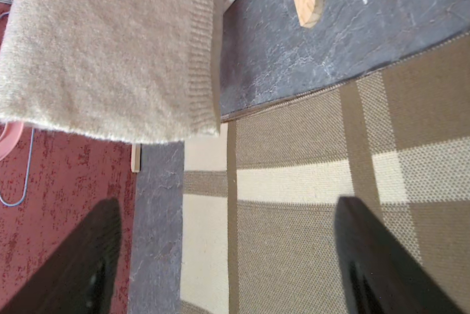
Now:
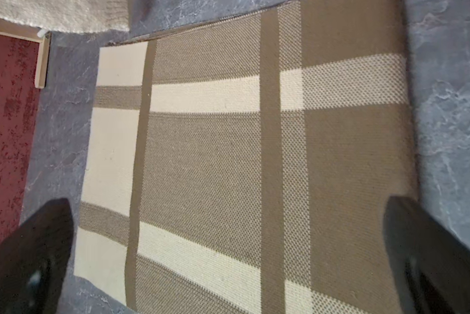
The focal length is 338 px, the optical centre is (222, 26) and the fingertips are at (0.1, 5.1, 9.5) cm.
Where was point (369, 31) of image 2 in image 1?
out of view
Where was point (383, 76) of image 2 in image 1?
out of view
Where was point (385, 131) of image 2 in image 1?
out of view
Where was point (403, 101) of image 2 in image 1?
out of view
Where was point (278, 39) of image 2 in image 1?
[363, 117]
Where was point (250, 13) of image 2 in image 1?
[327, 87]
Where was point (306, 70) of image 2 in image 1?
[402, 154]
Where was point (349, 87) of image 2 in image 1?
[461, 175]
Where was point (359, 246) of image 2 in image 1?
out of view
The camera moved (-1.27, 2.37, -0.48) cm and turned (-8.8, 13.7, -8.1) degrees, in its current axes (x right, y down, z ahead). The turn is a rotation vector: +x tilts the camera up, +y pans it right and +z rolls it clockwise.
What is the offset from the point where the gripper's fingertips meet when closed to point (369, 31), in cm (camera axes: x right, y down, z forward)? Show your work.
In image 1: out of view, so can't triangulate
Depth: about 24.3 cm
Right of the camera = (x - centre x) * depth / focal length = (369 - 222) * 24.3 / 338 = 10.6 cm
Down from the camera = (y - centre y) * depth / focal length = (31 - 26) * 24.3 / 338 = 0.4 cm
From the fingertips = (right, down, depth) - fingertips = (10.6, 0.4, 24.3) - (0.1, 5.1, 9.5) = (10.5, -4.7, 14.8) cm
Between the fingers? no
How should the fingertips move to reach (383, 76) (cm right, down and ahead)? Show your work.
In image 1: out of view, so can't triangulate
Depth: about 22.7 cm
Right of the camera: about 10.8 cm
Down from the camera: about 3.1 cm
From the fingertips = (right, down, depth) - fingertips = (10.8, 3.1, 22.7) - (0.1, 5.1, 9.5) = (10.7, -2.0, 13.2) cm
Between the fingers? no
